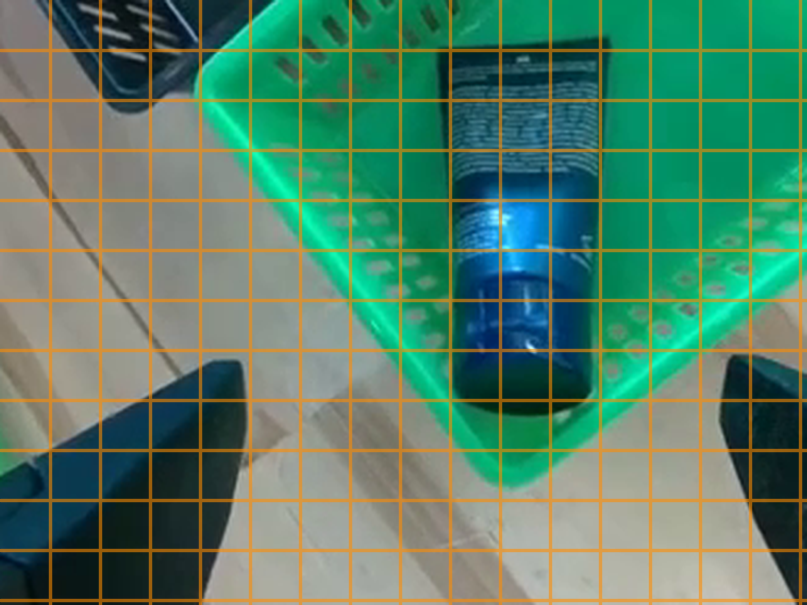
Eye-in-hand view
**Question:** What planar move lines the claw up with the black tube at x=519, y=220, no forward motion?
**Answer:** Right by 0.9 centimeters and up by 0.6 centimeters.

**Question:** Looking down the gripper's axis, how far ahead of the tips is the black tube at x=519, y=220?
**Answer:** 6.9 centimeters.

